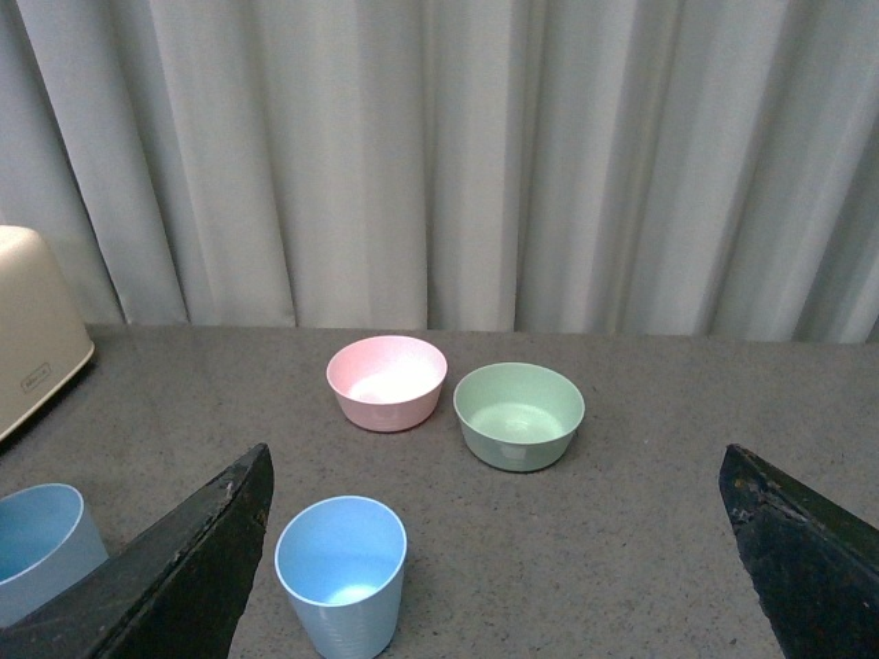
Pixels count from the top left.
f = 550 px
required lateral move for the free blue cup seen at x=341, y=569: left
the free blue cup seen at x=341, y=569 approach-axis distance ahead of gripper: 169 mm
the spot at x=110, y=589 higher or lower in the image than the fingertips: lower
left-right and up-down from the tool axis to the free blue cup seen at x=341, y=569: left: 77 mm / down: 258 mm
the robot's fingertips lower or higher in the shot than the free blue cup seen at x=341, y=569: higher
